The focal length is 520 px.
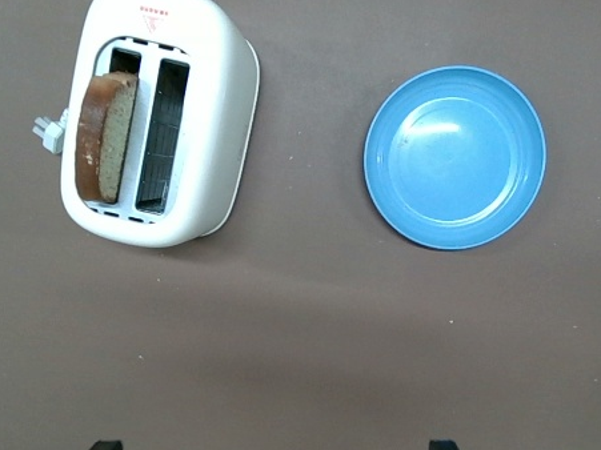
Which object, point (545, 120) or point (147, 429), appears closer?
point (545, 120)

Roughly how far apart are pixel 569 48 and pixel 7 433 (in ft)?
2.688

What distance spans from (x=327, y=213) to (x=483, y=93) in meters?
0.215

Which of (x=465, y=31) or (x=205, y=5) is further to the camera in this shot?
(x=465, y=31)

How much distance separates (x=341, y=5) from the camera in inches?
22.70

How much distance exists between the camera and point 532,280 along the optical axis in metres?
0.595

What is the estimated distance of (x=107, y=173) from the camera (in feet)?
1.393

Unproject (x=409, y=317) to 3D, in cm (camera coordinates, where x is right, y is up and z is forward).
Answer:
(13.0, -11.0, 60.7)

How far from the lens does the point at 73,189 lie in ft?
1.458

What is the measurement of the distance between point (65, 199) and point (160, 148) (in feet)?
0.319

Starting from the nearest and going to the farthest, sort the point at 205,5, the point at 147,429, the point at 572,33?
the point at 205,5, the point at 572,33, the point at 147,429

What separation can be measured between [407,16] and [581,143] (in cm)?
24.1

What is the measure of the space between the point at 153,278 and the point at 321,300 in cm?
20.3

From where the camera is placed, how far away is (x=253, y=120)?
0.594m

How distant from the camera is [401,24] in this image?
22.65 inches

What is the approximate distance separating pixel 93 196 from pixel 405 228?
12.88 inches

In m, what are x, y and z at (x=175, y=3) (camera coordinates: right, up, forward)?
(-0.101, 0.178, 0.427)

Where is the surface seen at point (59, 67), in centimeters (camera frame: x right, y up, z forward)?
(-27.4, 17.9, 60.0)

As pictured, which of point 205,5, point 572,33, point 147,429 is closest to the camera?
point 205,5

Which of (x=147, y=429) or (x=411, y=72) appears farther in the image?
(x=147, y=429)

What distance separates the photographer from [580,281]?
1.942ft

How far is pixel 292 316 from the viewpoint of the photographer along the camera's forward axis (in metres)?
0.614

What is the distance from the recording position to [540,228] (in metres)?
0.589
